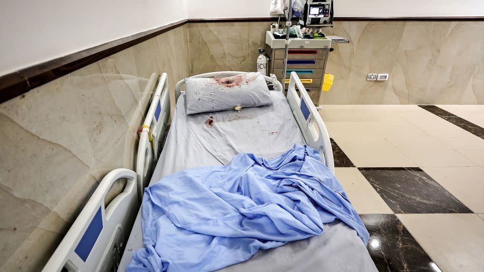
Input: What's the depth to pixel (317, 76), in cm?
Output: It's 266.7 centimeters away.
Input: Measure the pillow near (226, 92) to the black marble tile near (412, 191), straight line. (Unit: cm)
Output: ~130.8 centimeters
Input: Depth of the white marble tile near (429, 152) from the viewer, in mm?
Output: Around 2246 millimeters.
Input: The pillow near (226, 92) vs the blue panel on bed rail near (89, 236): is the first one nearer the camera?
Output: no
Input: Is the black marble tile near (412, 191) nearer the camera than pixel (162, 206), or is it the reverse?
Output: The nearer one is pixel (162, 206).
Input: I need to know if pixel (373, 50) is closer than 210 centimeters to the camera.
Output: no
